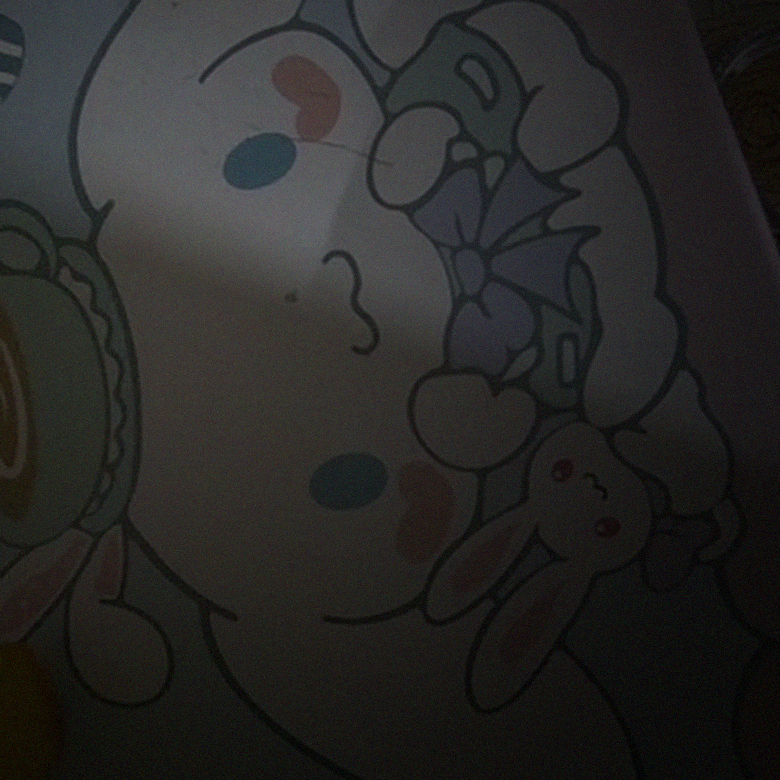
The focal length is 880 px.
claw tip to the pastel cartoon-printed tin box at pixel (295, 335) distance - 4.1cm.
